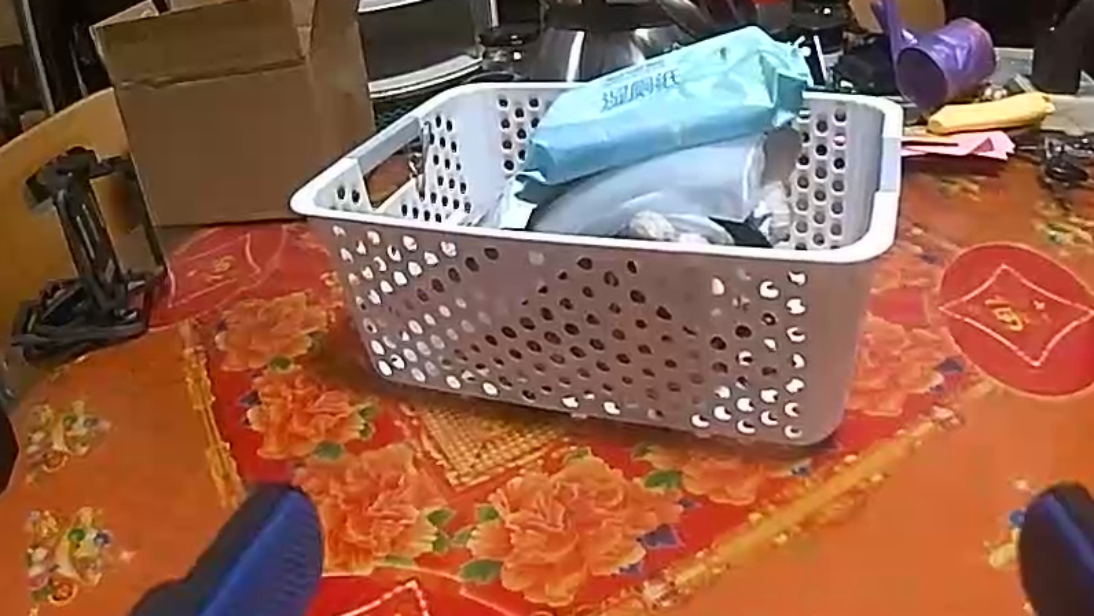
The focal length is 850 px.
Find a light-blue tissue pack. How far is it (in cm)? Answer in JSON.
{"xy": [730, 85], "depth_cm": 40.7}
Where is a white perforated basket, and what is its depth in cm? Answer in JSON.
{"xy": [698, 340], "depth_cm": 38.1}
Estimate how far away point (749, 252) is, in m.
0.351
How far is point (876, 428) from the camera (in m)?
0.435
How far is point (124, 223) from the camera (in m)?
0.724
